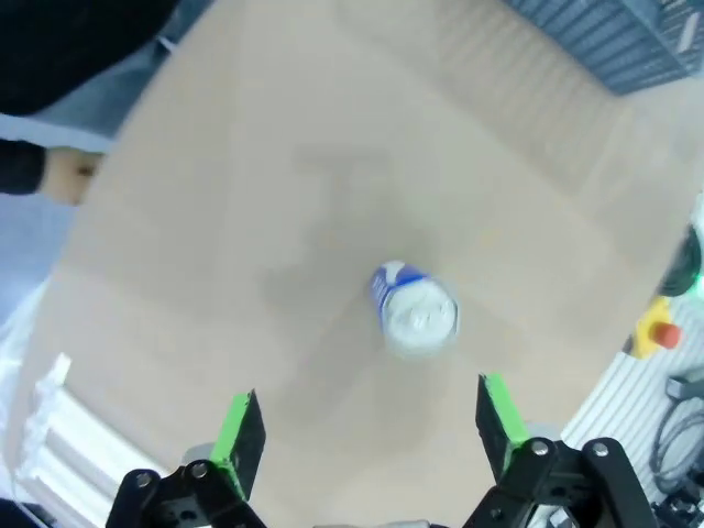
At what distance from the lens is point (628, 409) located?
56.1cm

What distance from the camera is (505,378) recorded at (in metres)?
0.40

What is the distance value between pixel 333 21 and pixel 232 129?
0.15 m

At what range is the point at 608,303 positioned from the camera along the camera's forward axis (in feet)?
1.28

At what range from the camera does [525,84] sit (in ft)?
1.16

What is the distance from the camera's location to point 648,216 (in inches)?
14.96

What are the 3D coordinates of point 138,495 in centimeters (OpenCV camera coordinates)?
(-5.7, 5.5, 8.1)

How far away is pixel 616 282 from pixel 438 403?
0.25 meters

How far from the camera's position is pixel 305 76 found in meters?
0.35

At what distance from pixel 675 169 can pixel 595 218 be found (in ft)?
0.52

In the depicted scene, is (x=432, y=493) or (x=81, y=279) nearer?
(x=81, y=279)

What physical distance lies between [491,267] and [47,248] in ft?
4.30

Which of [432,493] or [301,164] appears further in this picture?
[432,493]

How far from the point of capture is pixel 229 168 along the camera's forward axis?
1.167 ft

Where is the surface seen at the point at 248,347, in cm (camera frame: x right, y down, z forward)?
(-11.1, 6.2, 38.0)

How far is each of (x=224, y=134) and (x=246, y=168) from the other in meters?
0.04

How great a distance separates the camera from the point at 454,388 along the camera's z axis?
39.6 centimetres

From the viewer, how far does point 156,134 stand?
1.136 ft

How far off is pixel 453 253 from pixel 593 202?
173 mm

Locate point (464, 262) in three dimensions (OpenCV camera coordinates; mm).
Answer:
(102, -21, 378)
